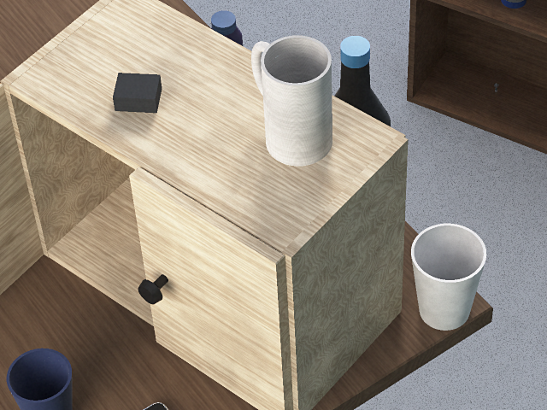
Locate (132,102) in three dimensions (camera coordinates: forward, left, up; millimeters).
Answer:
(1601, 140, 101)

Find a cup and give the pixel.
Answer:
(447, 262)

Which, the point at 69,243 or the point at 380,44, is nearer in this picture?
the point at 69,243

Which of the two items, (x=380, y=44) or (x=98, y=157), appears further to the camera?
(x=380, y=44)

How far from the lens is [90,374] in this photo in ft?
5.748

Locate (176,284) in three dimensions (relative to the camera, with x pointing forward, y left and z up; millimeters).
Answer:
(1647, 99, -82)

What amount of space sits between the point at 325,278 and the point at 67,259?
39.2 centimetres

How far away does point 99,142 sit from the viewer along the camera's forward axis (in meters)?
1.589

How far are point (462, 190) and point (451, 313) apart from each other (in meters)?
1.393

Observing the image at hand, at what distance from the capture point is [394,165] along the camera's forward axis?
1576mm

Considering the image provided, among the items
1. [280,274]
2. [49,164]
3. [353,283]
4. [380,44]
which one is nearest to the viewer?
[280,274]

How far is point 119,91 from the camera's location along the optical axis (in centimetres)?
160.2

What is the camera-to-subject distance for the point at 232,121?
62.88 inches

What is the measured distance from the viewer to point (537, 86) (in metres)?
3.266

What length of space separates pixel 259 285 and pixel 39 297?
38.6cm

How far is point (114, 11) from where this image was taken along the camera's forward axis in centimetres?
170.5

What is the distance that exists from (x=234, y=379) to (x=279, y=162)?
270 mm

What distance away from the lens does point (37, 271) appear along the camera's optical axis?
1846 mm
